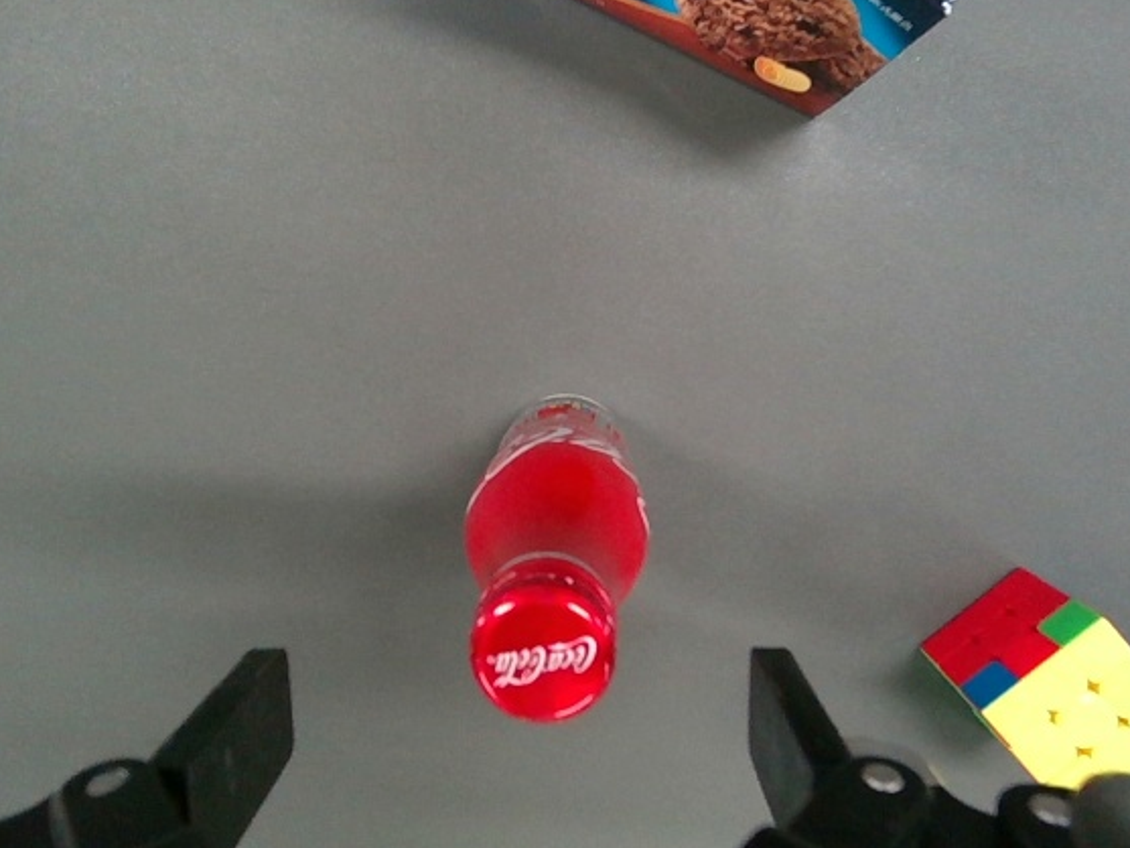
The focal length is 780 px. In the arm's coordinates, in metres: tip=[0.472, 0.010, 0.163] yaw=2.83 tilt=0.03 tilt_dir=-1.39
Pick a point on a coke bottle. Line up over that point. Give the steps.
Coke bottle: pixel (558, 530)
Spot straight below the gripper: (512, 662)
Gap right in the picture ≈ 0.010 m
Gap up in the picture ≈ 0.021 m
Picture right, in the arm's axes = (cos(yaw), sin(yaw)) = (cos(2.83), sin(2.83)) = (-0.952, 0.307)
Picture up, in the arm's axes = (-sin(yaw), cos(yaw)) = (-0.307, -0.952)
Move = gap right · picture right + gap up · picture up = 0.010 · (-0.952, 0.307) + 0.021 · (-0.307, -0.952) = (-0.016, -0.017) m
Goal = tip + move = (0.472, 0.010) + (-0.016, -0.017) = (0.456, -0.007) m
Distance to move = √((-0.016)² + (-0.017)²) = 0.023 m
Lined up already (within 0.02 m)? 0.023 ≥ 0.02, so no
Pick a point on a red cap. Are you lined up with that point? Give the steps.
Red cap: pixel (544, 617)
Spot straight below the gripper: (512, 662)
Gap right in the picture ≈ 0.008 m
Gap up in the picture ≈ 0.014 m
Picture right, in the arm's axes = (cos(yaw), sin(yaw)) = (cos(2.83), sin(2.83)) = (-0.952, 0.307)
Picture up, in the arm's axes = (-sin(yaw), cos(yaw)) = (-0.307, -0.952)
Move = gap right · picture right + gap up · picture up = 0.008 · (-0.952, 0.307) + 0.014 · (-0.307, -0.952) = (-0.012, -0.011) m
Goal = tip + move = (0.472, 0.010) + (-0.012, -0.011) = (0.460, -0.001) m
Distance to move = √((-0.012)² + (-0.011)²) = 0.016 m
Lined up (within 0.02 m)? 0.016 < 0.02, so yes
